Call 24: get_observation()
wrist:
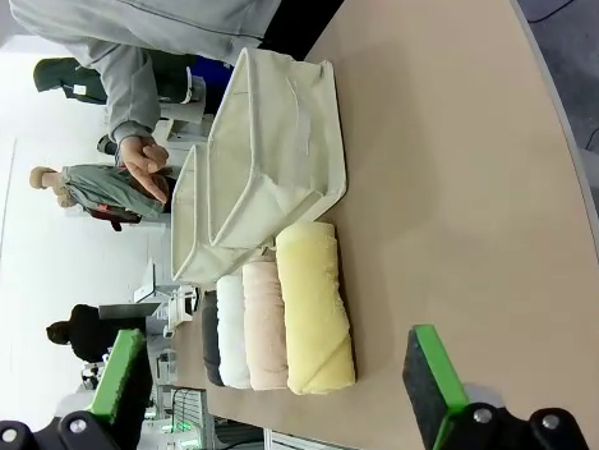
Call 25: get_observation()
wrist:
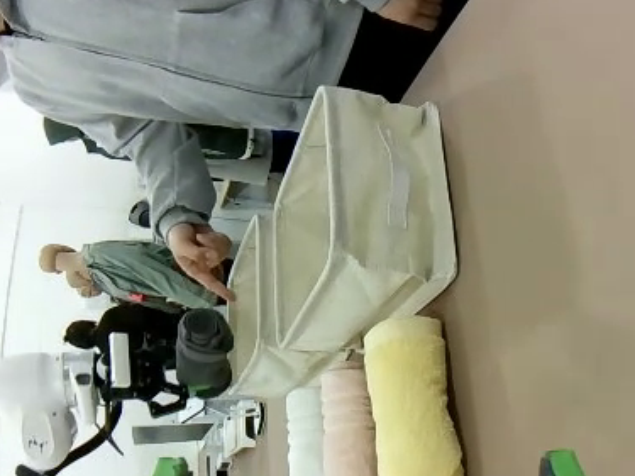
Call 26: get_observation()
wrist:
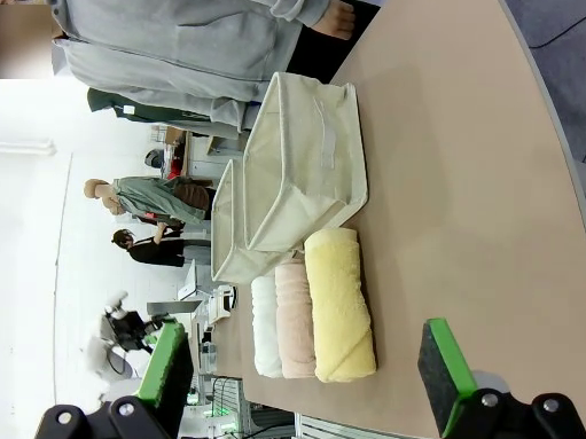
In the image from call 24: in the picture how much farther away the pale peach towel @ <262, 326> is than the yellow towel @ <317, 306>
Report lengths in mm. approximately 150 mm
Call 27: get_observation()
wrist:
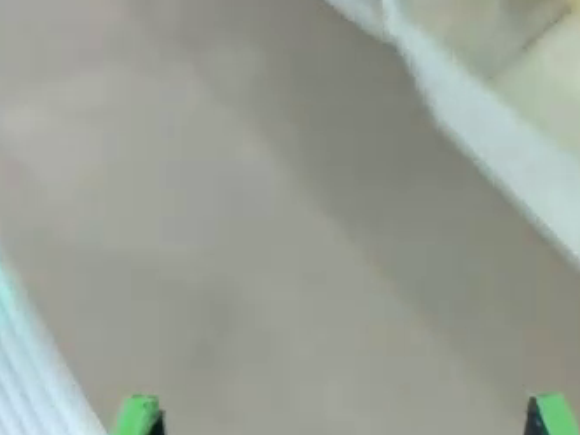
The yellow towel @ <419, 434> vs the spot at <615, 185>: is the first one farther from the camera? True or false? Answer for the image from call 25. true
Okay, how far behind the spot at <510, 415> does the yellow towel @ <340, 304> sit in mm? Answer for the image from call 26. approximately 458 mm
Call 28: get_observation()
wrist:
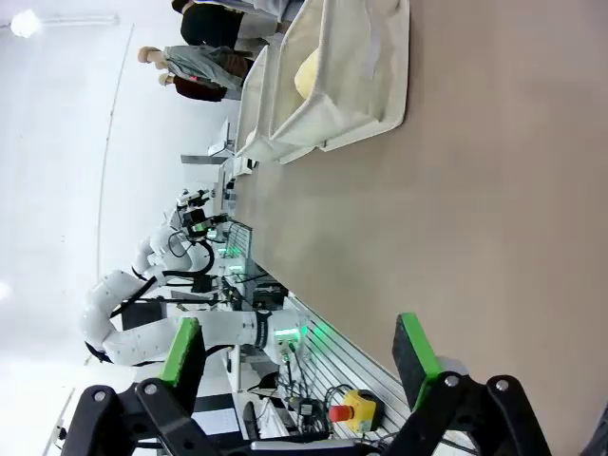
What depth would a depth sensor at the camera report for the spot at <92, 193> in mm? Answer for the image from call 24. approximately 2743 mm
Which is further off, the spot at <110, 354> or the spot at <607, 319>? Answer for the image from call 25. the spot at <110, 354>
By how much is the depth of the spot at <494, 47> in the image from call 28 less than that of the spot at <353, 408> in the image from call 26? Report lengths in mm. 309 mm
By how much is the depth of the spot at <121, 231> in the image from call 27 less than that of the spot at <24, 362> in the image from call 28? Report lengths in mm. 3202 mm
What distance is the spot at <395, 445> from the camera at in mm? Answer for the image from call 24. approximately 459 mm
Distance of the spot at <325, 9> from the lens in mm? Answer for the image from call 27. approximately 398 mm
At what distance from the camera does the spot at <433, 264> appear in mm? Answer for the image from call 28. approximately 362 mm
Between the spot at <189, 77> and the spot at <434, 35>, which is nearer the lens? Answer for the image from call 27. the spot at <434, 35>
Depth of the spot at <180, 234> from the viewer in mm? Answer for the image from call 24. approximately 1067 mm
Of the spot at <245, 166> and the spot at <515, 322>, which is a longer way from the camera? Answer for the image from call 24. the spot at <245, 166>
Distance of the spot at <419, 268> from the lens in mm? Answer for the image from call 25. approximately 579 mm
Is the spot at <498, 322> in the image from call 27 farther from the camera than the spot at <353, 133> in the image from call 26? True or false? false
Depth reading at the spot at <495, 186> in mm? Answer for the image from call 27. approximately 335 mm
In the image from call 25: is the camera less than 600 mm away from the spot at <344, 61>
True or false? false
